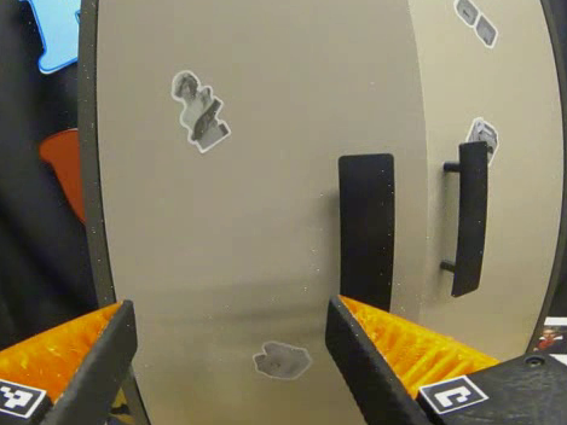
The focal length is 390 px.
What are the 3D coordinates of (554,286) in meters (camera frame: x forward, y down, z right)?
(0.390, 0.125, 0.334)

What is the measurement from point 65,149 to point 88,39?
24.48 inches

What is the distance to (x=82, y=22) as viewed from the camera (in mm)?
251

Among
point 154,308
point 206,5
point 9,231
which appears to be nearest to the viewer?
point 206,5

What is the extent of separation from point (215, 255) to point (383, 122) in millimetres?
151

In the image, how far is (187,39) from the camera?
237 millimetres

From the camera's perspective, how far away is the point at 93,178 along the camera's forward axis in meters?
0.280

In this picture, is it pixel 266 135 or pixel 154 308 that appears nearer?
pixel 266 135

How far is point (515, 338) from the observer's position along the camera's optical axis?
393 mm

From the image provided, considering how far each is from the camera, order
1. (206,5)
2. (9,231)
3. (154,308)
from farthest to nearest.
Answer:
(9,231)
(154,308)
(206,5)

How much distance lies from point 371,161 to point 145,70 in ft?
0.579

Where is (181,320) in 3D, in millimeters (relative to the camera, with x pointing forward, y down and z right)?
(294, 100, -77)

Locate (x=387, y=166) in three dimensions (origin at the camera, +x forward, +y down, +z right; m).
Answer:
(0.213, -0.028, 0.058)

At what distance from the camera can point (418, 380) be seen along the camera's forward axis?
0.320ft

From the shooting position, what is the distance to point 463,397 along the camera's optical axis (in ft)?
0.260

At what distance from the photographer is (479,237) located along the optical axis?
9.26 inches

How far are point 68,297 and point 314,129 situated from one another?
90.6 centimetres

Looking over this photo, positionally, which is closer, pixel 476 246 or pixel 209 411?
pixel 476 246

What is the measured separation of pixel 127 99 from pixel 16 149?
67.7 centimetres

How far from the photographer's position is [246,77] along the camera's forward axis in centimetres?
23.3

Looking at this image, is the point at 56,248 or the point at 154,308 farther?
the point at 56,248

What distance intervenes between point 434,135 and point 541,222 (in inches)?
9.11

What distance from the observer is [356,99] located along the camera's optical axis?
0.219 metres
